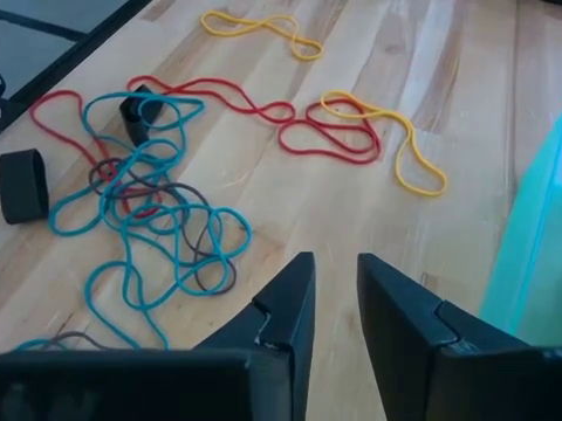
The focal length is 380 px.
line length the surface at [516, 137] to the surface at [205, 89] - 27 centimetres
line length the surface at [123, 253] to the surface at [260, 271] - 8 centimetres
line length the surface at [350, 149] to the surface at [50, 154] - 22 centimetres
